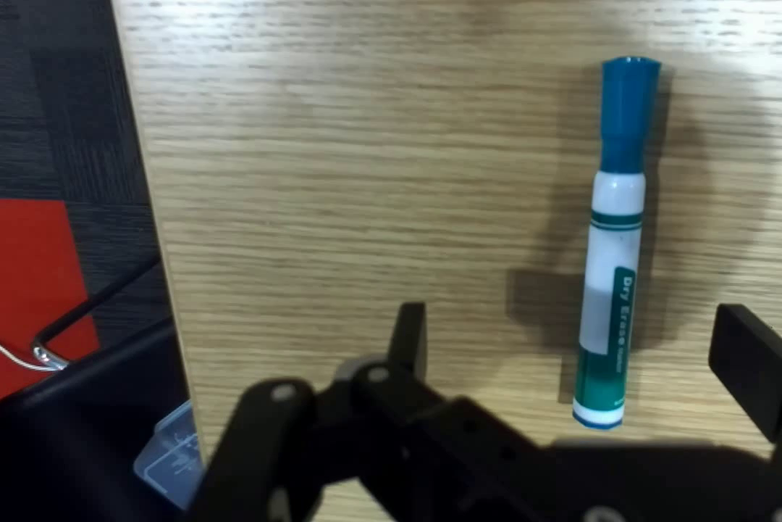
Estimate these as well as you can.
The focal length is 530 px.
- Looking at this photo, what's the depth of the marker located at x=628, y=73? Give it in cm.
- The marker located at x=628, y=73 sits about 16.2 cm away.
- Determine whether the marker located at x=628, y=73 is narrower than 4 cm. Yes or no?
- Yes
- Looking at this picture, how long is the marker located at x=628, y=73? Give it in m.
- I'd put the marker located at x=628, y=73 at 0.135 m.
